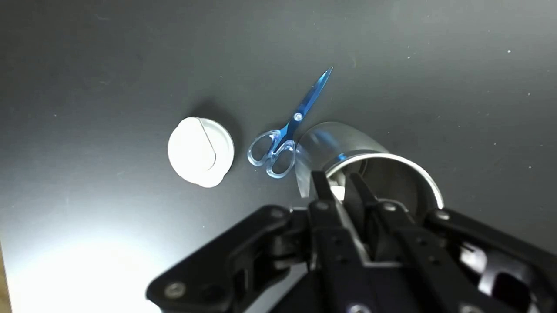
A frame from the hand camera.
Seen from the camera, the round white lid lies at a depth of 42 centimeters.
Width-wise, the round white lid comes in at 9 centimeters.
